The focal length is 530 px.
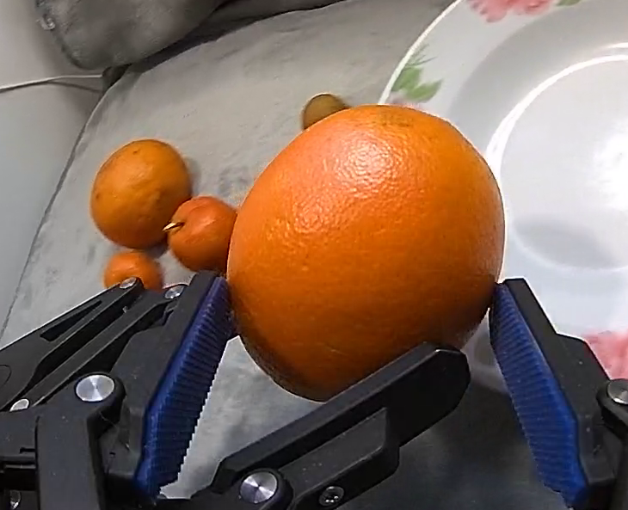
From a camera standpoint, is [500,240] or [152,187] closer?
[500,240]

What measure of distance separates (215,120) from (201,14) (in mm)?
103

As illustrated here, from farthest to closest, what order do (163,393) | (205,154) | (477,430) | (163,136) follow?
(163,136) > (205,154) > (477,430) > (163,393)

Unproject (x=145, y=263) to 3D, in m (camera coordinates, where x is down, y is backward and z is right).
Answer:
(0.008, -0.312, -0.102)

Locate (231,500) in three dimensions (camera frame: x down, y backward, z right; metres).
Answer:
(0.043, -0.085, -0.015)

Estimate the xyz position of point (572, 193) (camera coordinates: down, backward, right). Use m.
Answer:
(-0.019, -0.171, 0.091)

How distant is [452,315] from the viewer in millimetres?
108

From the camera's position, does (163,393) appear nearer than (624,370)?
Yes

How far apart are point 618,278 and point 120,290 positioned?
0.164m

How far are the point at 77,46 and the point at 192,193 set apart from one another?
233 millimetres

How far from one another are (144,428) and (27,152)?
1.634 feet

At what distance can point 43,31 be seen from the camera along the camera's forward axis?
1.533ft

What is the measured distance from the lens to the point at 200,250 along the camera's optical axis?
26.8cm

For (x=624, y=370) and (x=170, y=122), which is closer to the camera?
(x=624, y=370)

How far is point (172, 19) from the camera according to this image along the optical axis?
14.87 inches

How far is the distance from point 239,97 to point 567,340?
292 millimetres

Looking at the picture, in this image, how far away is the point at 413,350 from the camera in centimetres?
10.4

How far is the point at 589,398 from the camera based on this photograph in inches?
2.99

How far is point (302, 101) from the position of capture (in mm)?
295

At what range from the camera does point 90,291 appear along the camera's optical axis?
0.366 metres

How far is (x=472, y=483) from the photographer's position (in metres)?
0.158

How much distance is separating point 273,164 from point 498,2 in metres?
0.141

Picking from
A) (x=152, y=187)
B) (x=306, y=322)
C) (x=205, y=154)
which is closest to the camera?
(x=306, y=322)
